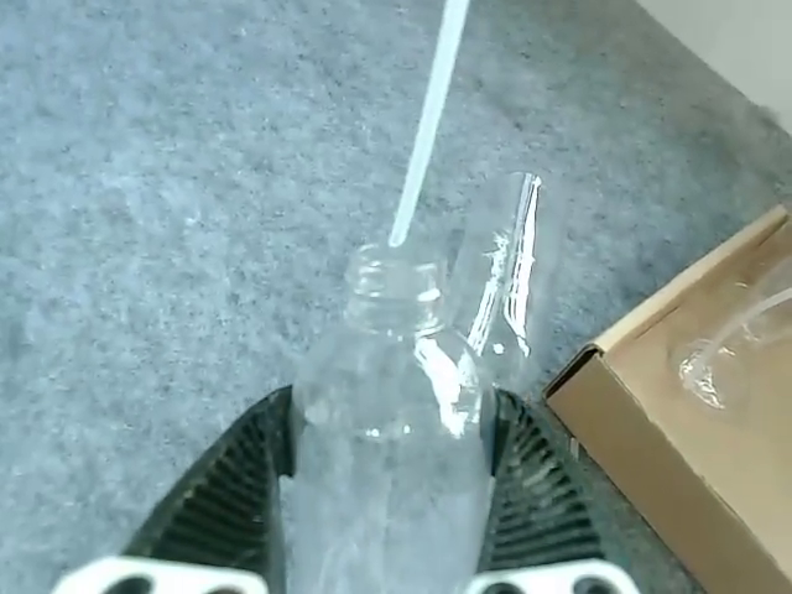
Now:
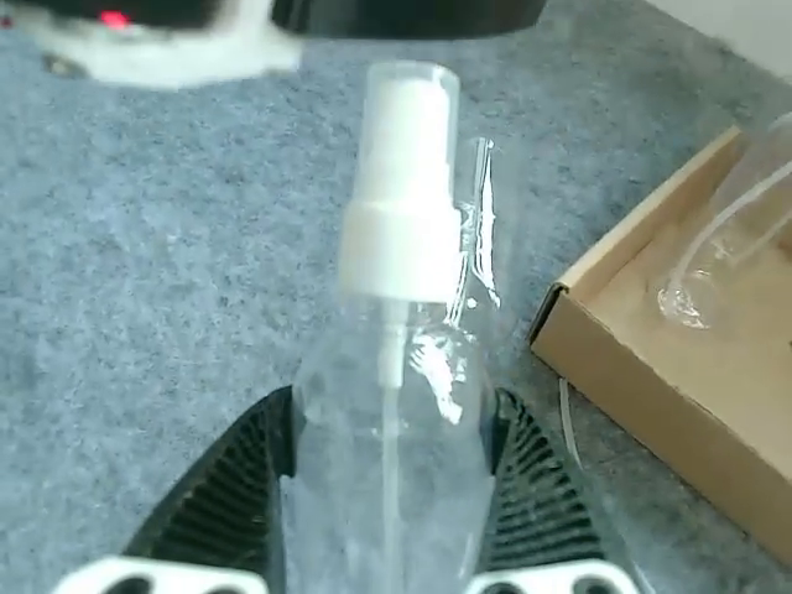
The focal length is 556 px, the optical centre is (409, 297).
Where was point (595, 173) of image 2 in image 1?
[631, 226]
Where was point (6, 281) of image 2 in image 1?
[5, 237]
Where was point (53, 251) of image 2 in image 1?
[60, 213]
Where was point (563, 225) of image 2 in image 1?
[593, 276]
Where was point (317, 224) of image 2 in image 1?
[343, 231]
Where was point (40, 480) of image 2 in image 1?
[9, 466]
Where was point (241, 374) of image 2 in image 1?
[243, 381]
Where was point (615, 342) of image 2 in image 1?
[645, 418]
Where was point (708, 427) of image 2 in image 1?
[727, 524]
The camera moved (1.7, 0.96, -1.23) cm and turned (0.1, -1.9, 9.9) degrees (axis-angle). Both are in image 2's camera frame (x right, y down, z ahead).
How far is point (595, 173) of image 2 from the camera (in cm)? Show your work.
In image 1: (631, 226)
Lens distortion: small
Corrected for the turn = (631, 226) rotated by (-0.1, 1.9, -9.9) degrees = (637, 187)
Parallax in x = 637 − 595 = 42 px
Pixels from centre = 637 − 409 = 228 px
Depth = (focal length × move right − pixels from centre × move ahead) ÷ parallax = (556 × 1.7 − 228 × (-1.23)) ÷ 42 = (945.2 − (-280.44)) ÷ 42 = 1225.64 ÷ 42 = 29.2 cm
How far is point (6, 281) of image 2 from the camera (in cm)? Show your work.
In image 1: (5, 237)
Lens distortion: small
Corrected for the turn = (5, 237) rotated by (-0.1, 1.9, -9.9) degrees = (28, 307)
Parallax in y = 307 − 281 = 26 px
Pixels from centre = 307 − 297 = 10 px
Depth = (focal length × move down − pixels from centre × move ahead) ÷ parallax = (556 × 0.96 − 10 × (-1.23)) ÷ 26 = (533.76 − (-12.3)) ÷ 26 = 546.06 ÷ 26 = 21.0 cm
